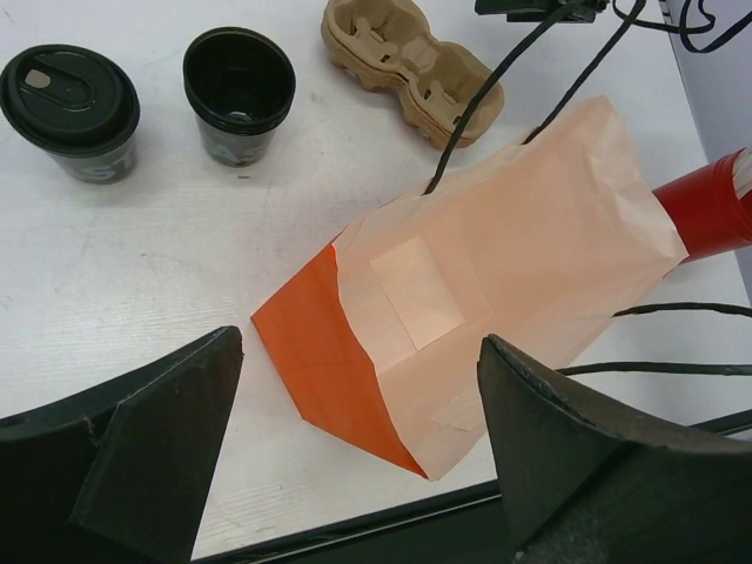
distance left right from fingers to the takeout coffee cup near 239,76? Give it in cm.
Left by 12.3 cm
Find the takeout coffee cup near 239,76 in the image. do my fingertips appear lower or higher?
Lower
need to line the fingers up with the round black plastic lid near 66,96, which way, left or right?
Left
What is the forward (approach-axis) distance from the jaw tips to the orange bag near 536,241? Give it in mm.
179 mm
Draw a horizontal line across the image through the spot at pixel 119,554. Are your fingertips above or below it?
Above
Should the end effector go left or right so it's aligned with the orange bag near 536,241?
Right
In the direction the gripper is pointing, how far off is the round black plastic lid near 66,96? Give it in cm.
23.3 cm
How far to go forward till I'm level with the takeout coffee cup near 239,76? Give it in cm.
33.0 cm
